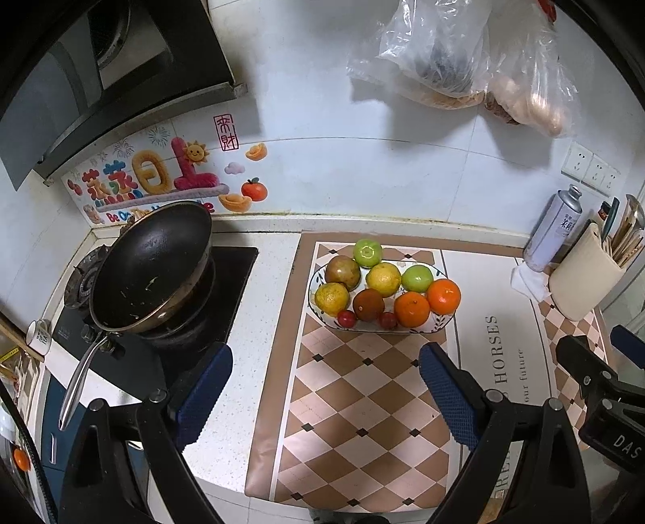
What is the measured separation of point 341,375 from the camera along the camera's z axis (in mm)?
382

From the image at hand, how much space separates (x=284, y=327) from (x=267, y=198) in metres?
0.29

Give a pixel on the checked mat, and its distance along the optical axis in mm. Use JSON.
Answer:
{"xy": [363, 403], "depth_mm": 350}

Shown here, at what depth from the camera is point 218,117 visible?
0.38 metres

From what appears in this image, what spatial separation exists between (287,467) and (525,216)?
735 millimetres

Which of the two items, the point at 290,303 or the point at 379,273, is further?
the point at 290,303

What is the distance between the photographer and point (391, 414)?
1.097 ft

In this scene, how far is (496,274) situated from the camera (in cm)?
48.1

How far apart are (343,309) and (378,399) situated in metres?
0.16

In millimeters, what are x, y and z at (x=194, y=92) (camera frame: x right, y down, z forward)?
(-194, -271, 259)

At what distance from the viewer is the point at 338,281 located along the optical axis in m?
0.44

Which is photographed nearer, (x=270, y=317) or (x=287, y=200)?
(x=270, y=317)

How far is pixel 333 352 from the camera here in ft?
1.34

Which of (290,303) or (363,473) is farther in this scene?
(290,303)

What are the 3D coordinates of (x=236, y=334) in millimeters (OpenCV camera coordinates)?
(-166, 115, 438)

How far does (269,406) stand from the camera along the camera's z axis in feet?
1.16

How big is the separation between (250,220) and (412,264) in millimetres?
394

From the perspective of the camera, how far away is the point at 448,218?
20.49 inches
